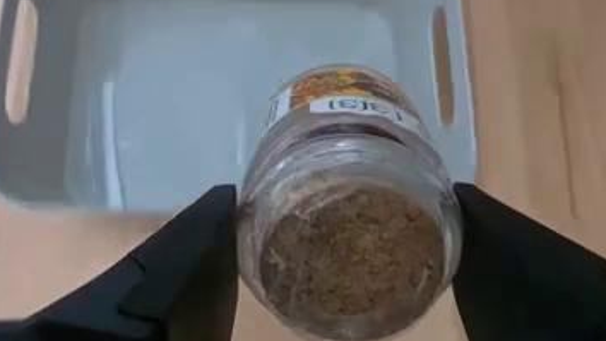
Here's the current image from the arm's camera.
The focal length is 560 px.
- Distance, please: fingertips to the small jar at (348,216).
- 23 millimeters
